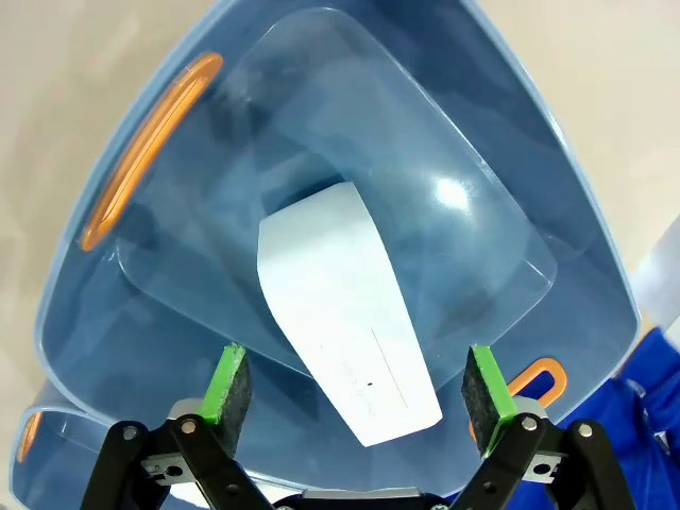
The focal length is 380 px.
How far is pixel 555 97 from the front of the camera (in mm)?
198

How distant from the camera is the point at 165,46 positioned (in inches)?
5.89

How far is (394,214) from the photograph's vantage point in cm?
21.4

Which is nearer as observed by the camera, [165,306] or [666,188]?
[165,306]

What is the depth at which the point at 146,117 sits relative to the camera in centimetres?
9.2

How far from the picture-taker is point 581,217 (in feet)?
0.476

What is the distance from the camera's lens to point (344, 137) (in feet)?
0.612

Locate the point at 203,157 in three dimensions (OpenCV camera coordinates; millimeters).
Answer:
(-68, -52, 178)

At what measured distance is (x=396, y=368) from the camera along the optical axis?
0.526ft

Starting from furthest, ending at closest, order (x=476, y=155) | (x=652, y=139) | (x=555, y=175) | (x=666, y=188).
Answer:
(x=666, y=188) → (x=652, y=139) → (x=476, y=155) → (x=555, y=175)

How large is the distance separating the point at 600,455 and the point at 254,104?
19.1 cm

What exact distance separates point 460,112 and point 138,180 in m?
0.148

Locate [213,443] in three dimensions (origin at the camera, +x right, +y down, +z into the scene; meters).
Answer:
(-0.032, 0.046, 0.086)

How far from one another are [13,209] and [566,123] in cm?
34.9

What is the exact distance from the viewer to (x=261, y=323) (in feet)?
0.770

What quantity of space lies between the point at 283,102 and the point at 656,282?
2.363 metres

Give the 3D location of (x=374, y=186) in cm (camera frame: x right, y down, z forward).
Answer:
(1.8, -4.1, 20.3)

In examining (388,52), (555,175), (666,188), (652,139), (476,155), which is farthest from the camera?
(666,188)

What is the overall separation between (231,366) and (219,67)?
0.098 m

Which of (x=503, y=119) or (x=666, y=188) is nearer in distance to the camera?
(x=503, y=119)

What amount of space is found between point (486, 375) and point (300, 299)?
2.69 inches

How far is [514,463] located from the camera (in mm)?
77

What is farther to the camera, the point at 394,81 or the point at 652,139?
the point at 652,139
